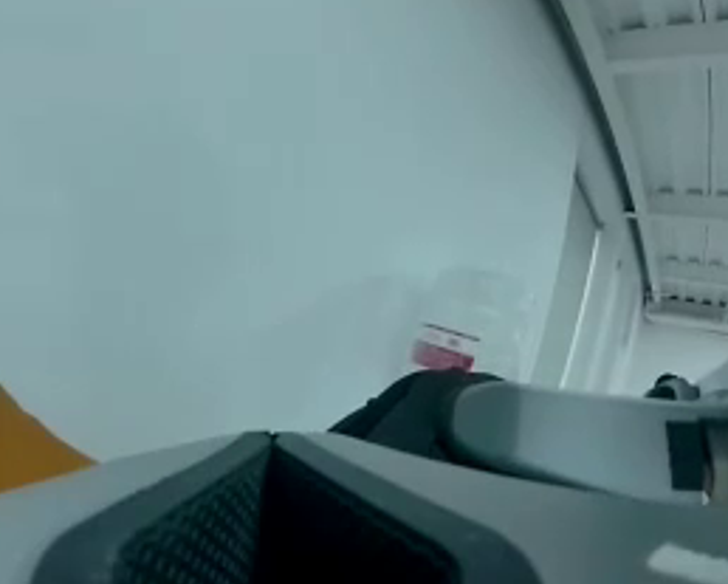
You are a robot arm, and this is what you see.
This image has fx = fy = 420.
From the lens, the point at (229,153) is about 70.8 cm away.
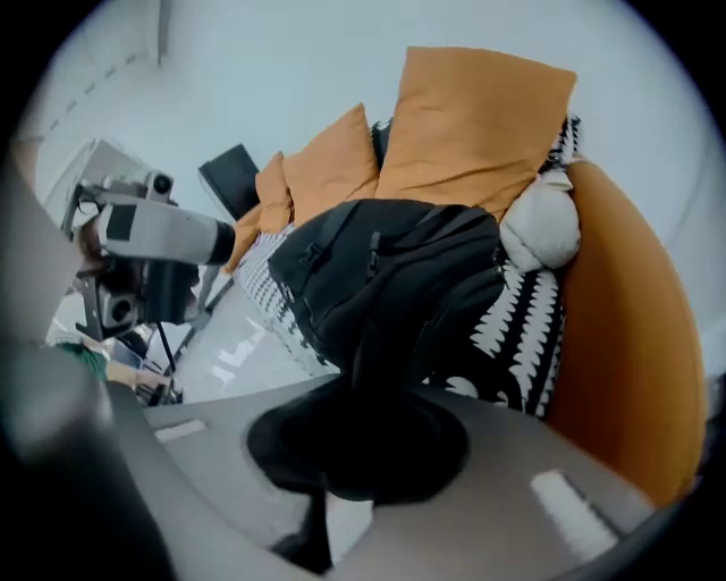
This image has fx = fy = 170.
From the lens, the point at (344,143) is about 43.2 cm away.
